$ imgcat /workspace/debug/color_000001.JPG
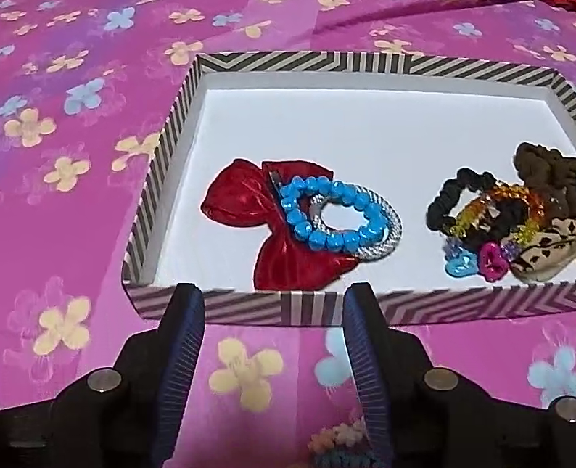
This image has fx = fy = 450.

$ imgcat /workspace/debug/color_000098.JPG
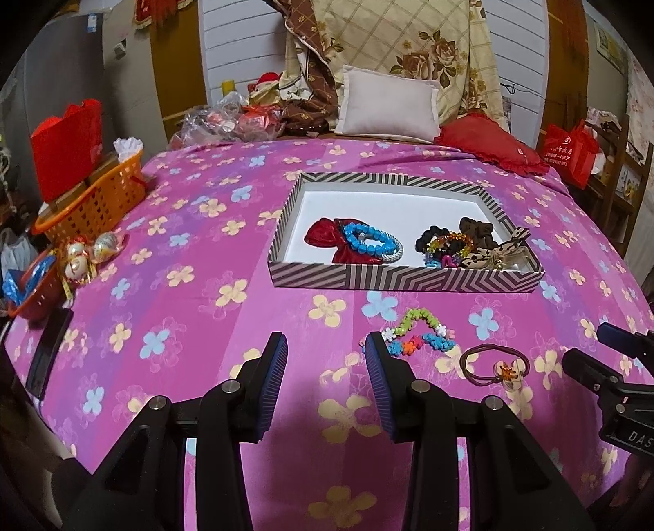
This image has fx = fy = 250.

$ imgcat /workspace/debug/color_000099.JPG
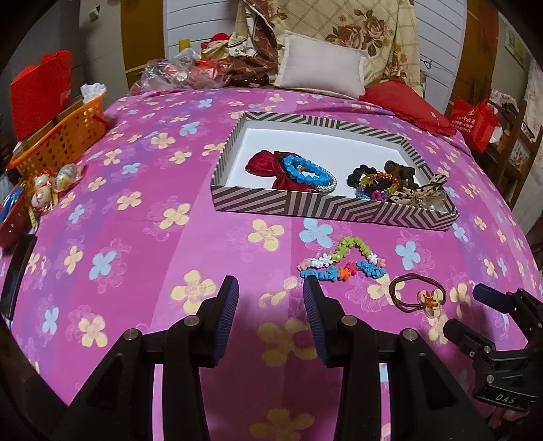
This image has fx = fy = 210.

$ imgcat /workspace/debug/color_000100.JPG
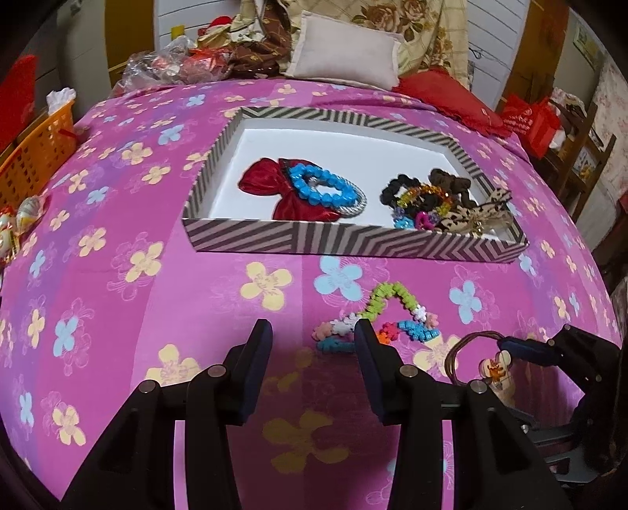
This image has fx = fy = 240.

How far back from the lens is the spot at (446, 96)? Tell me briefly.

Approximately 0.521 m.

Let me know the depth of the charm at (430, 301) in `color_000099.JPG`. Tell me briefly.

Looks like 0.156 m.

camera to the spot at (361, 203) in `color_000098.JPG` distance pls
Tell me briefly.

About 0.377 m.

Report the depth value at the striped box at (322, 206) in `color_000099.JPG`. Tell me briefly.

The striped box at (322, 206) in `color_000099.JPG` sits about 0.206 m away.

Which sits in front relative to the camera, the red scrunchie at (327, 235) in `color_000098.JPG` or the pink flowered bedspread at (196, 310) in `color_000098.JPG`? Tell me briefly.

The pink flowered bedspread, by the look of it.

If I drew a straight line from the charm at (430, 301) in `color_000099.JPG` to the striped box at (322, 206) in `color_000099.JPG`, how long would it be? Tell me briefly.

Just about 0.154 m.

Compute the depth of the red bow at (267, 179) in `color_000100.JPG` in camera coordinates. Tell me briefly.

The red bow at (267, 179) in `color_000100.JPG` sits about 0.208 m away.

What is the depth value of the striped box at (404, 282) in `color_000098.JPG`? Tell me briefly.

0.239 m, roughly.

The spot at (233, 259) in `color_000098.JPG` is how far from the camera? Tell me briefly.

I'd estimate 0.297 m.

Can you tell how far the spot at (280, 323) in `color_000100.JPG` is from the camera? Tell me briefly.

Roughly 0.149 m.

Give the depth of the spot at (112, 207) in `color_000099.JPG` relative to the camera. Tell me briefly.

Approximately 0.223 m.

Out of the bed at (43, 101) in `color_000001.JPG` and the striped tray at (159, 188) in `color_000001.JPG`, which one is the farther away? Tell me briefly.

I think the bed.

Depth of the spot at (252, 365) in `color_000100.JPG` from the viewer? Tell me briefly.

0.083 m from the camera.

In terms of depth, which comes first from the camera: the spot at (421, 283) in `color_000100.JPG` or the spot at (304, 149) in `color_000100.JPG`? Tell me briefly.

I'd say the spot at (421, 283) in `color_000100.JPG`.

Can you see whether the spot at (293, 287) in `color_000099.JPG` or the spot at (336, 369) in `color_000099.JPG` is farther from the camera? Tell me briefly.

It's the spot at (293, 287) in `color_000099.JPG`.

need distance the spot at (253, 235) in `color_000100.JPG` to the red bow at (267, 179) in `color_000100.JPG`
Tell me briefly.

~0.078 m

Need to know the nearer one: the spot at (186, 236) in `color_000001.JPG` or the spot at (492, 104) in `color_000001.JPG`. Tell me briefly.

The spot at (186, 236) in `color_000001.JPG`, by the look of it.

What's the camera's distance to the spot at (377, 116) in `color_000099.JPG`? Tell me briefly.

Around 0.513 m.

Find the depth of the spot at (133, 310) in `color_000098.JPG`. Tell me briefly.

Roughly 0.238 m.

